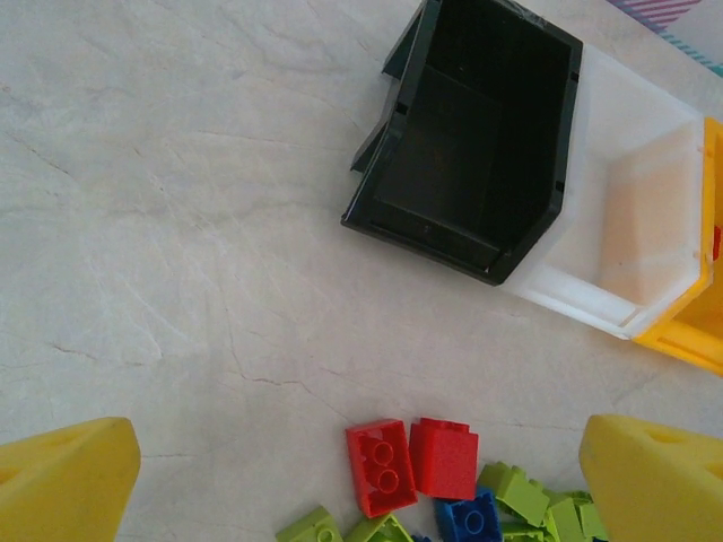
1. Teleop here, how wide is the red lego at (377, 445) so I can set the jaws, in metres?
My estimate is 0.034 metres.
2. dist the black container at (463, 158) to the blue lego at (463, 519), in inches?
I'd say 10.1 inches.
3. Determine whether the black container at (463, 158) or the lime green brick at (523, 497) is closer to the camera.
The lime green brick is closest.
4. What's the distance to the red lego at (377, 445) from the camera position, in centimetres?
Somewhere near 26.1 centimetres.
